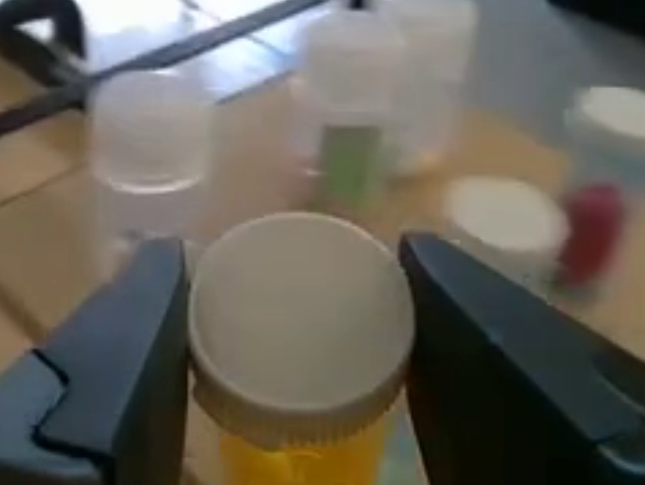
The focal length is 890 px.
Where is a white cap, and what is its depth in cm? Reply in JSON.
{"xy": [303, 320], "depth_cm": 9.5}
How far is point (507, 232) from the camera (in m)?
0.197
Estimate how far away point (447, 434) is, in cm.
8.6
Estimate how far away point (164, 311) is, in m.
0.082
